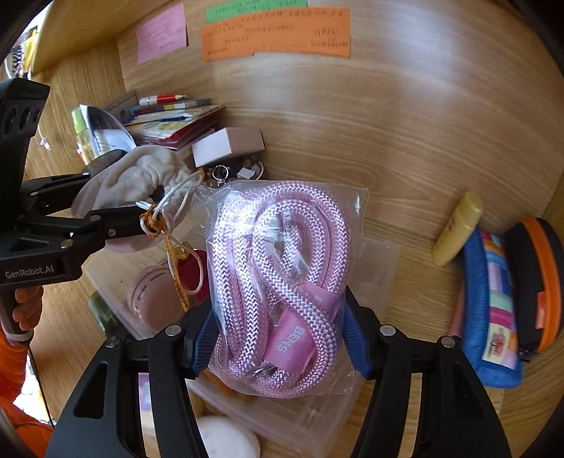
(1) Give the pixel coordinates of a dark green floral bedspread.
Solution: Not visible.
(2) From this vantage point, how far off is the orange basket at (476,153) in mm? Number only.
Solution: Not found.
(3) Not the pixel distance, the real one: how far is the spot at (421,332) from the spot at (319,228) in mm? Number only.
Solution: 183
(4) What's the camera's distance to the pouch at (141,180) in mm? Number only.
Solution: 116
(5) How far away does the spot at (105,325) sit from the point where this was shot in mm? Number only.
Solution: 151
